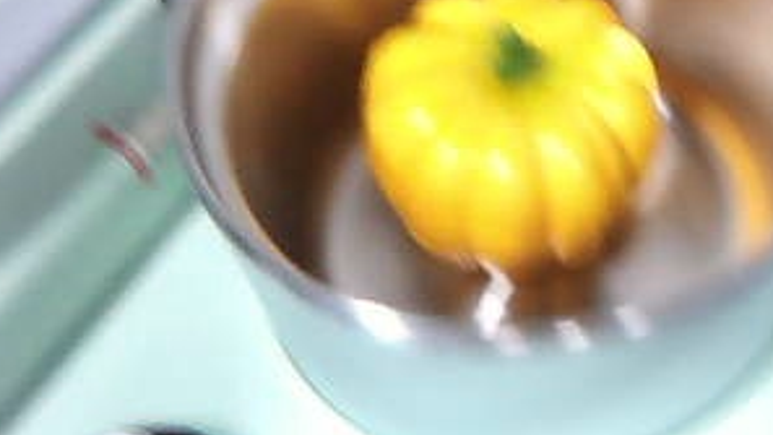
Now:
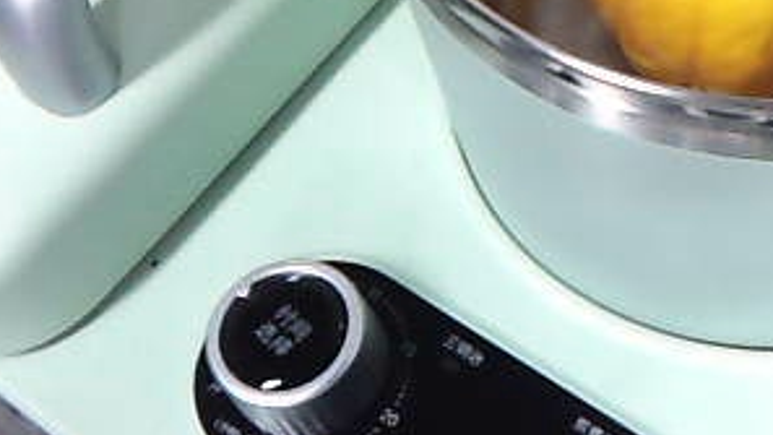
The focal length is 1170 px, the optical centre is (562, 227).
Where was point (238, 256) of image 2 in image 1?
[68, 427]
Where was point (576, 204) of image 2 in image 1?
[365, 378]
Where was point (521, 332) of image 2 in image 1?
out of view
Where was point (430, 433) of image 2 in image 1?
out of view
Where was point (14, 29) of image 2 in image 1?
out of view
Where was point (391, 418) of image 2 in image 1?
out of view
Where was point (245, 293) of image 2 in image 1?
out of view
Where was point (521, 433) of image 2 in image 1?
out of view
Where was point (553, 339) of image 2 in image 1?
out of view
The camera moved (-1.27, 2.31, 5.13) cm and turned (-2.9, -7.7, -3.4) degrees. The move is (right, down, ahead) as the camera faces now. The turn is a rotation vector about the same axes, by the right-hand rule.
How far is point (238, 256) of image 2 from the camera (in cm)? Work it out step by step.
In image 1: (68, 427)
Lens distortion: small
With the camera's turn undone = (68, 427) rotated by (2.9, 7.7, 3.4) degrees = (238, 335)
Parallax in y = 335 - 256 = 79 px
Pixels from centre = 335 - 227 = 108 px
Depth = (focal length · move down - pixels from centre · move ahead) / parallax = (1170 · 2.31 - 108 · 5.13) / 79 = (2702.7 - 554.04) / 79 = 2148.66 / 79 = 27.2 cm
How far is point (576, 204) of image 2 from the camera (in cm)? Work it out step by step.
In image 1: (365, 378)
Lens distortion: small
With the camera's turn undone = (365, 378) rotated by (2.9, 7.7, 3.4) degrees = (518, 309)
Parallax in y = 309 - 204 = 105 px
Pixels from centre = 309 - 227 = 82 px
Depth = (focal length · move down - pixels from centre · move ahead) / parallax = (1170 · 2.31 - 82 · 5.13) / 105 = (2702.7 - 420.66) / 105 = 2282.04 / 105 = 21.7 cm
